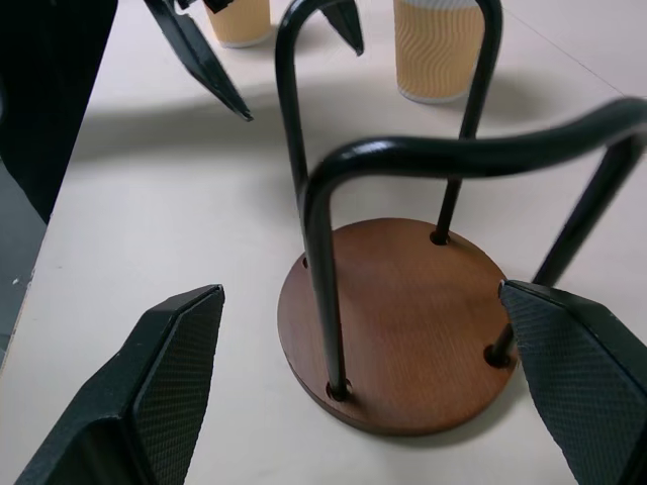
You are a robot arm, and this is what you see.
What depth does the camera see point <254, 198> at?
24.2 centimeters.
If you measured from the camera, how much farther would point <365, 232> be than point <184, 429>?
13.0 centimeters.
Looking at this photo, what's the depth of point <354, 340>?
16.6 centimeters.
